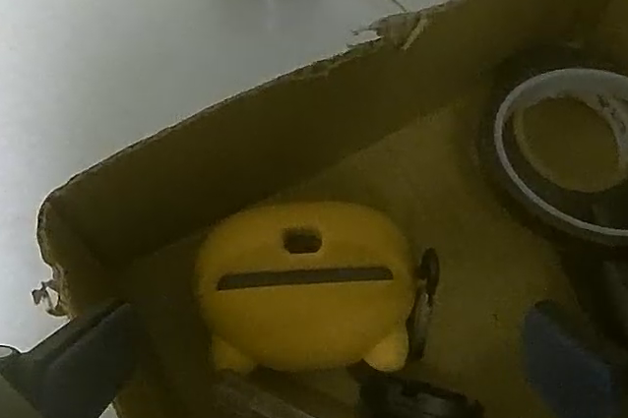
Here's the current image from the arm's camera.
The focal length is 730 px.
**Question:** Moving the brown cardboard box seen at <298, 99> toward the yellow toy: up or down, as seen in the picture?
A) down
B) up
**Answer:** A)

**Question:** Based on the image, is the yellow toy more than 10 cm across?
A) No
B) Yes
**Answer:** A)

